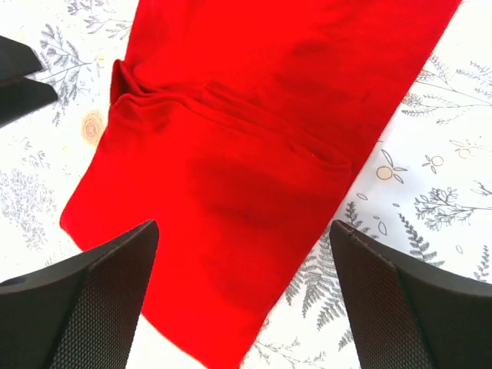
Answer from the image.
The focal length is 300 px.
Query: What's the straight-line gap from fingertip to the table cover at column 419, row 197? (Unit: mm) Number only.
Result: 103
